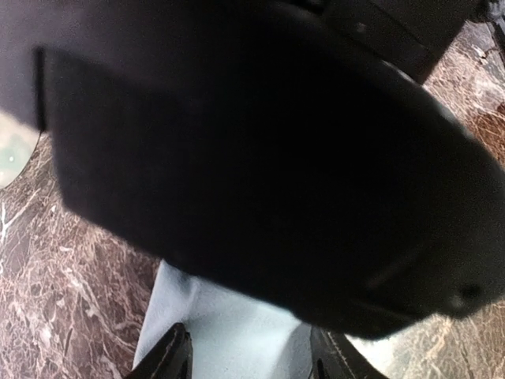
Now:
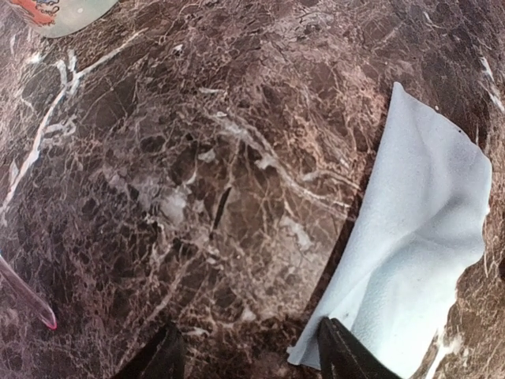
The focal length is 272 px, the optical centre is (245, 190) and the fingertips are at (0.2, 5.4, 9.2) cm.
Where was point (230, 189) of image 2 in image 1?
[72, 330]
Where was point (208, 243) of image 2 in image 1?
[62, 365]
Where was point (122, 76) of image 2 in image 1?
[24, 232]
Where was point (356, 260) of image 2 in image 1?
out of view
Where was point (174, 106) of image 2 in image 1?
[46, 262]
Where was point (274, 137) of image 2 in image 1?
[97, 291]
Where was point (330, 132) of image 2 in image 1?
[138, 285]
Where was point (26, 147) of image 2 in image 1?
out of view
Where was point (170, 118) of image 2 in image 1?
[44, 271]
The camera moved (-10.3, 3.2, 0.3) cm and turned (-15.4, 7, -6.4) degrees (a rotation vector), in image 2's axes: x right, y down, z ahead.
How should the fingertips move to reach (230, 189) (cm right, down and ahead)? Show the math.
Same point in image 1: (72, 330)
Lens distortion: too large to triangulate
Estimated depth ≈ 10.6 cm
Right of the camera = (x − centre x) × depth ÷ focal length = (230 − 245) × 10.6 ÷ 272 = -0.6 cm
Down from the camera = (y − centre y) × depth ÷ focal length = (189 − 190) × 10.6 ÷ 272 = 0.0 cm
From the fingertips = (right, down, depth) − fingertips = (-0.6, 0.0, 10.6) − (0.2, 5.4, 9.2) = (-0.8, -5.4, 1.4) cm
Would closing now pinch that exact spot? no
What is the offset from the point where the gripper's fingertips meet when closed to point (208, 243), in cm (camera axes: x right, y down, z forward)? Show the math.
Same point in image 1: (62, 365)
Lens distortion: too large to triangulate
Estimated depth ≈ 10.3 cm
Right of the camera = (x − centre x) × depth ÷ focal length = (208 − 245) × 10.3 ÷ 272 = -1.4 cm
Down from the camera = (y − centre y) × depth ÷ focal length = (243 − 190) × 10.3 ÷ 272 = 2.0 cm
From the fingertips = (right, down, depth) − fingertips = (-1.4, 2.0, 10.3) − (0.2, 5.4, 9.2) = (-1.6, -3.4, 1.1) cm
Would closing now pinch that exact spot? no
